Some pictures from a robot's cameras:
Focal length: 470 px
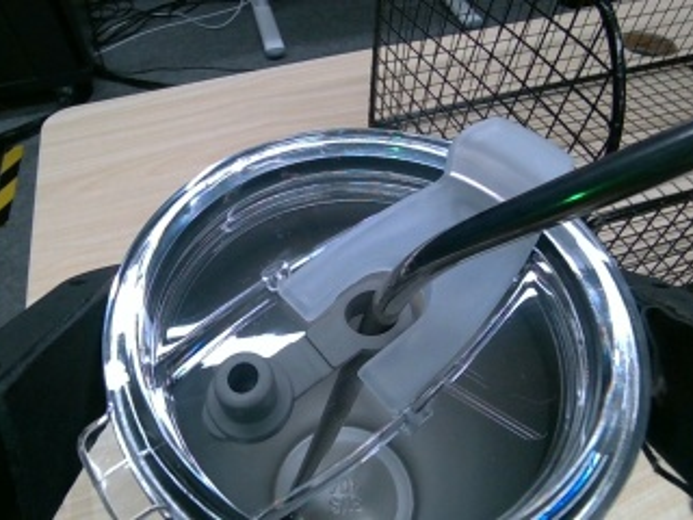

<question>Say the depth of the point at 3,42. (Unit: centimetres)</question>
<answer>124.4 centimeters</answer>
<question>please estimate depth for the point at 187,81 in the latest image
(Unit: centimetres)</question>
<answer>154.7 centimeters</answer>
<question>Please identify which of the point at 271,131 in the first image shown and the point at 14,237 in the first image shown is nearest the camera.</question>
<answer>the point at 271,131 in the first image shown</answer>
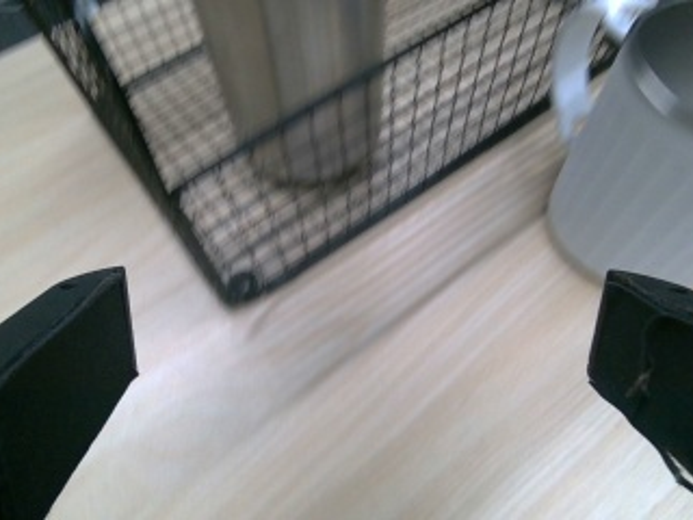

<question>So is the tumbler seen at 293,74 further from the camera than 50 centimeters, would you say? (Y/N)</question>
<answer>N</answer>
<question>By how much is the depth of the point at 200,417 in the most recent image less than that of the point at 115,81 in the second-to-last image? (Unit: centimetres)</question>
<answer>132.5 centimeters</answer>
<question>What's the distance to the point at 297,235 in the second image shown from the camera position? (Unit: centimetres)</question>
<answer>25.8 centimeters</answer>
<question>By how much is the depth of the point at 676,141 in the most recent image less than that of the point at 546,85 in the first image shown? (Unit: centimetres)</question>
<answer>24.7 centimeters</answer>
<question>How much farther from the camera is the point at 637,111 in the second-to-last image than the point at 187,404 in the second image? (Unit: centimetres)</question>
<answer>17.5 centimeters</answer>
